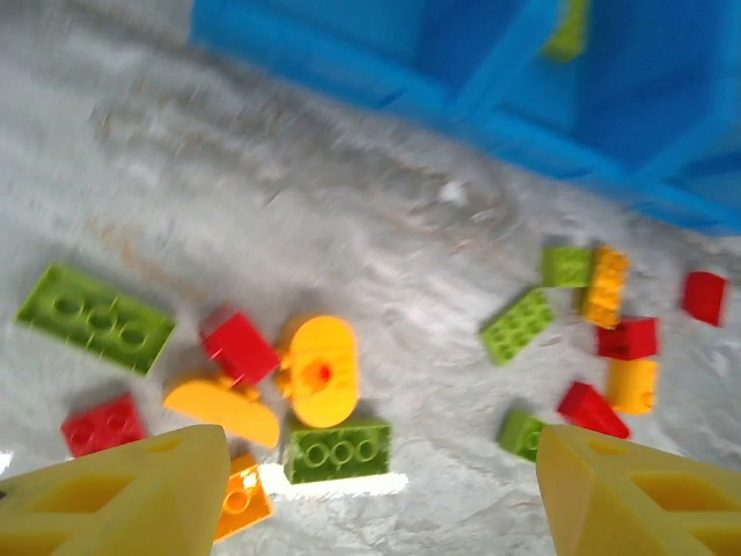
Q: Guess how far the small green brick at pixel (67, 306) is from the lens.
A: 22 cm
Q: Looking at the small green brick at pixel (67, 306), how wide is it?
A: 3 cm
